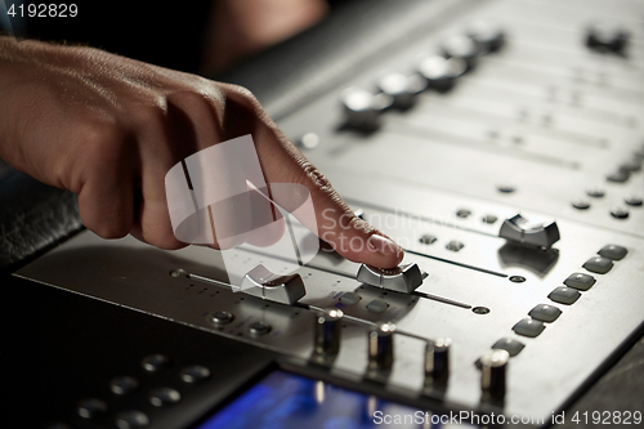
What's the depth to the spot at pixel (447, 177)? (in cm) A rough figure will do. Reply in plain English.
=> Roughly 55 cm.
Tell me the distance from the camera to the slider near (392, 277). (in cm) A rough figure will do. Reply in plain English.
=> 45 cm from the camera.
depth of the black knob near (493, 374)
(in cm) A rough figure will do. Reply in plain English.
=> About 39 cm from the camera.
